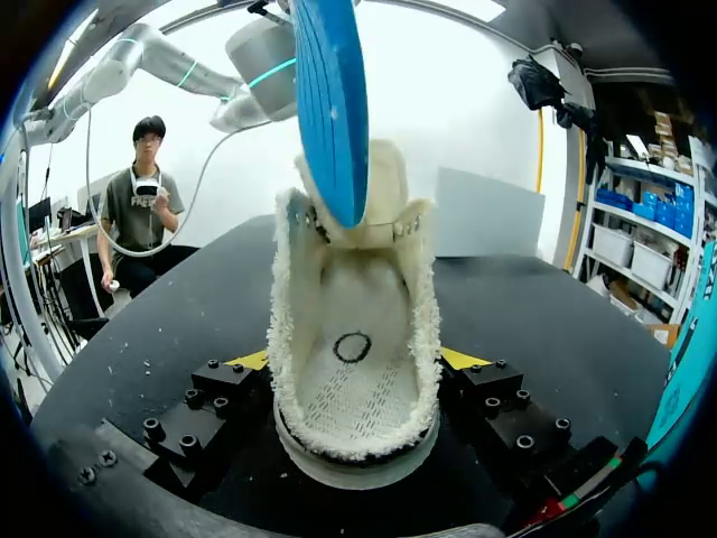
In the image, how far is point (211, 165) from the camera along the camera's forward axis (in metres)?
1.12

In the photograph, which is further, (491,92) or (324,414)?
(491,92)

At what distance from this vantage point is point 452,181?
324 mm

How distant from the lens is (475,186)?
33.4 centimetres

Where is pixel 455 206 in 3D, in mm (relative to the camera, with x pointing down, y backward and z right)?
(-93, -341, 148)

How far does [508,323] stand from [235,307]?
0.836 feet

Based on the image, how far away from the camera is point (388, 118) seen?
1.03 m

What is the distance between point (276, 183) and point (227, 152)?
37.2 cm

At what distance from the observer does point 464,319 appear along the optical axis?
0.649 ft

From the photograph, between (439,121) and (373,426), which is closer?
(373,426)

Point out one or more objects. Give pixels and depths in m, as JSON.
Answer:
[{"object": "shoe", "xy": [353, 371], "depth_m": 0.105}]

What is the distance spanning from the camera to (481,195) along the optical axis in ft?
1.12

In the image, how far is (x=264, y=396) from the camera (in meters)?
0.09

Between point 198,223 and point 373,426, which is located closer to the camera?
point 373,426

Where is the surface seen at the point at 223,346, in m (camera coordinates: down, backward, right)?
(0.057, -0.142, -0.097)

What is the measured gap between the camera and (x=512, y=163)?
3.562 feet

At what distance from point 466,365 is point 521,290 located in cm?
24.4

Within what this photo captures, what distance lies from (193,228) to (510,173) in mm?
2020
